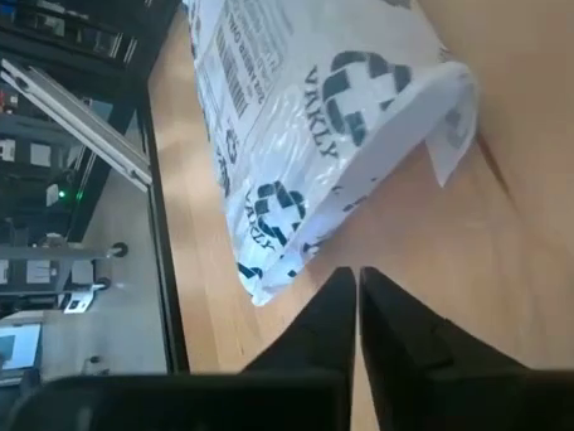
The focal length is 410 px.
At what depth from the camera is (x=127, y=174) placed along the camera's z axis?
0.37 metres

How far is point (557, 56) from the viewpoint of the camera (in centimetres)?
10.1

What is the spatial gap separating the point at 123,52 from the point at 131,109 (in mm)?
52

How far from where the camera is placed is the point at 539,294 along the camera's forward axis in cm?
9.8

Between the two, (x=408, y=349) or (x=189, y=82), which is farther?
(x=189, y=82)

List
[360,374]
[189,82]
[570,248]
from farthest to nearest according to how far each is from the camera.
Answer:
[189,82]
[360,374]
[570,248]

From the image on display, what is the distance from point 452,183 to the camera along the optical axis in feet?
0.40

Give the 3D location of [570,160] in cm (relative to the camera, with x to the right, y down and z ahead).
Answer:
(7.1, -1.4, 9.5)

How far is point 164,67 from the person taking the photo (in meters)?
0.37

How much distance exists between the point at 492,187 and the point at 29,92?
1.238 feet

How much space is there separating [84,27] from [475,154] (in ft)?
1.22

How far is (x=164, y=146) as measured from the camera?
0.35m

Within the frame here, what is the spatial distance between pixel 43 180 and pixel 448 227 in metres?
0.55

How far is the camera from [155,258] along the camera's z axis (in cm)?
33.9

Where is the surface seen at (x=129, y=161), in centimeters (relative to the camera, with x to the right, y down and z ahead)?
(-13.2, -4.5, 35.9)

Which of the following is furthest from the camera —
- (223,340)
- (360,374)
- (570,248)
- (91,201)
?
(91,201)

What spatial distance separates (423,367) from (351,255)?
0.10 m

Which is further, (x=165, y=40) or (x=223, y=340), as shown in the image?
(x=165, y=40)

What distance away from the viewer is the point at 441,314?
0.237 ft

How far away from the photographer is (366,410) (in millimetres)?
142

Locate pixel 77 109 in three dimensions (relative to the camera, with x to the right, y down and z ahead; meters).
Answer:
(-0.176, -0.090, 0.362)

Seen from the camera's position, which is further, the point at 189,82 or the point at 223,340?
the point at 189,82

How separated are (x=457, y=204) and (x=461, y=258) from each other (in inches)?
0.66
